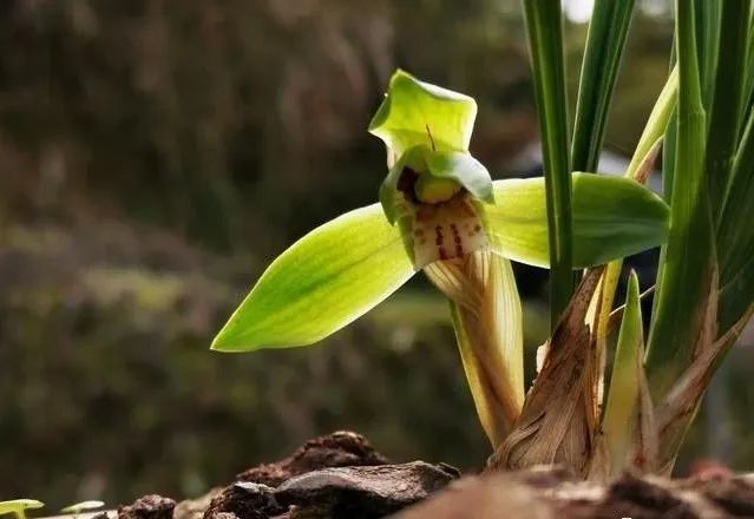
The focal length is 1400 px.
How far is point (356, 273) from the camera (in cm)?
14.3
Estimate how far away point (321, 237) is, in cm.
14.4
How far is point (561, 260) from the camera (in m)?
0.135
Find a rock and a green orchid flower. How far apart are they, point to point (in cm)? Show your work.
Rock: pixel (318, 458), depth ≈ 17.0 cm
Green orchid flower: pixel (443, 244), depth ≈ 13.9 cm
Gap across the image ≈ 2.9 cm
Depth gap = 17.0 - 13.9 = 3.1 cm
Straight-line distance = √(gap across the image² + depth gap²) = √(2.9² + 3.1²) = 4.2 cm
